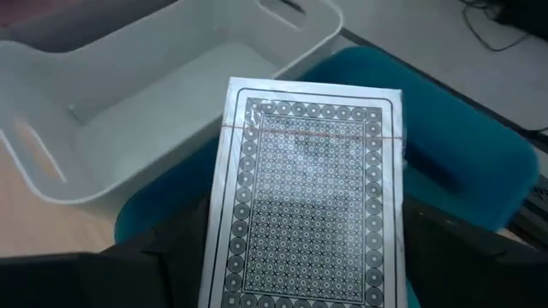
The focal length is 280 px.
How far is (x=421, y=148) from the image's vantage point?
0.19 m

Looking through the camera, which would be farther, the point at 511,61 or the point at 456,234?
the point at 511,61

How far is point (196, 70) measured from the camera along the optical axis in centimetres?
26.2

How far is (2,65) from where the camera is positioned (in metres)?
0.17

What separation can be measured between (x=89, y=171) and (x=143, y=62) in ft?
0.33

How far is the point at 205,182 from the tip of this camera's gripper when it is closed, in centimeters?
6.2

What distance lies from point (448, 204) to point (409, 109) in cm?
7.0

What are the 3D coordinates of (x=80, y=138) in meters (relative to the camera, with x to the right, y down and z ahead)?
(-0.157, -0.014, 0.222)

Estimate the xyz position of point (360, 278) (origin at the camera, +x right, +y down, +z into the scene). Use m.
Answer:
(0.026, 0.037, 0.084)

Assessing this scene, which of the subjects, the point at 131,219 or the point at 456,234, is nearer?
the point at 456,234

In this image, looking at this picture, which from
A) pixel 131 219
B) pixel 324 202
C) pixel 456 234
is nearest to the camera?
pixel 456 234

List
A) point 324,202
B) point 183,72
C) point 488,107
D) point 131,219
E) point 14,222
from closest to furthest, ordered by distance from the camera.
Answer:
1. point 324,202
2. point 131,219
3. point 14,222
4. point 183,72
5. point 488,107

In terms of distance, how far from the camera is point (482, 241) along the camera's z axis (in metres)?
0.07

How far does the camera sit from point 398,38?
5.225ft

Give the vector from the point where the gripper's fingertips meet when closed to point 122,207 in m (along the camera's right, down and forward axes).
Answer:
(-0.080, 0.005, 0.016)

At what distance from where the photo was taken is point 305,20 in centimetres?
20.2

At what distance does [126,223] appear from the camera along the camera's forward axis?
12.3 centimetres

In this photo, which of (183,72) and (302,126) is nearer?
(302,126)

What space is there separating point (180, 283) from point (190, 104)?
191 millimetres

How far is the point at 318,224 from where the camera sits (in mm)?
87

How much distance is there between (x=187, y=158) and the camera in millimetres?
138

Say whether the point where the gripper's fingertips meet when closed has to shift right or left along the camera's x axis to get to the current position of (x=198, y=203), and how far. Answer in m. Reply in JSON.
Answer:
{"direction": "left", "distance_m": 0.036}

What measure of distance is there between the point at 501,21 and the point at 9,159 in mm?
2280

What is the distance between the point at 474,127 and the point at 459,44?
1.79m

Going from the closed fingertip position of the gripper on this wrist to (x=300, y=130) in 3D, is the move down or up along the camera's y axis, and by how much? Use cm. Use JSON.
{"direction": "up", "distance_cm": 2.7}

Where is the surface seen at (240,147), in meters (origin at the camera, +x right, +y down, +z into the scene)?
(-0.012, -0.003, 0.093)

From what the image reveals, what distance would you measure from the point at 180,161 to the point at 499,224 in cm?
14.9
